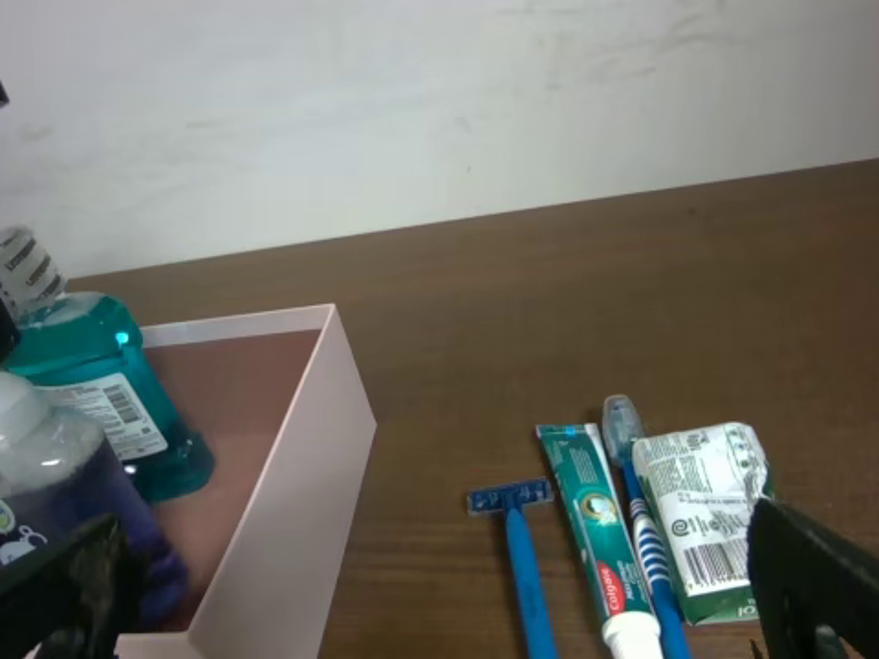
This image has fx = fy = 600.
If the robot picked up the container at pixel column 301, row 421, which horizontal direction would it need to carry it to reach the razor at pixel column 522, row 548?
Right.
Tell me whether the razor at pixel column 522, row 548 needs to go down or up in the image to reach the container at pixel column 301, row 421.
Up.
